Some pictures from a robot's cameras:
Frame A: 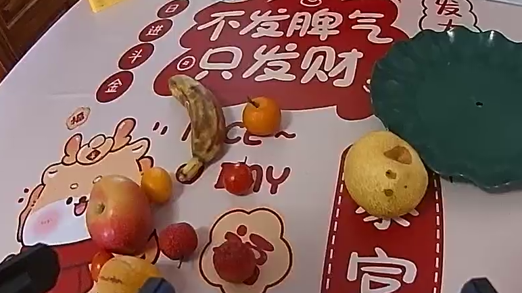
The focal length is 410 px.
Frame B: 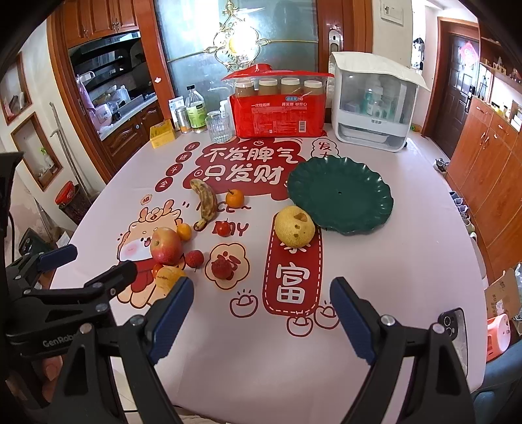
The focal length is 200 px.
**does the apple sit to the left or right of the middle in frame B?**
left

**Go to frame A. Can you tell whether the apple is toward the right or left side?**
left

